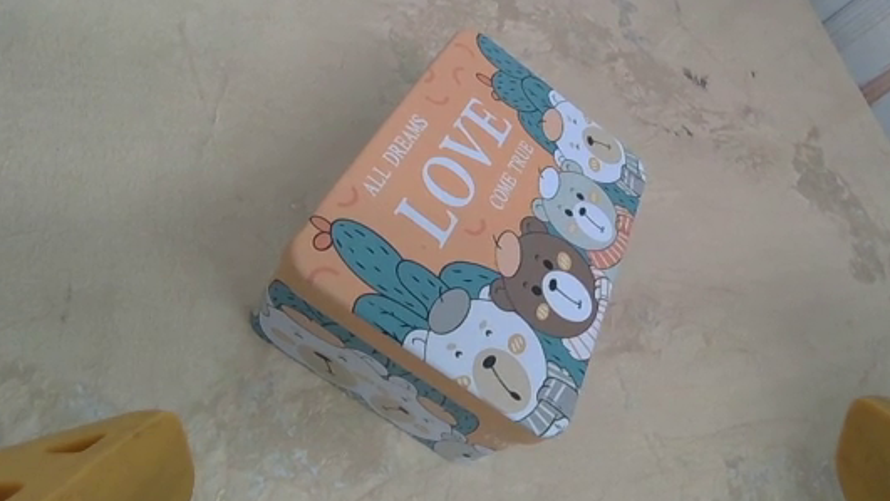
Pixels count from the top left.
> What left-right shift would put the TCP in line with the orange box at [443, 289], in cm? Leave out the unit. Count right as positive.
-2.5
> If the end effector travels 10 centimetres straight along where it's pointed, does it stop short of the orange box at [443, 289]? Answer yes or no.
Yes.
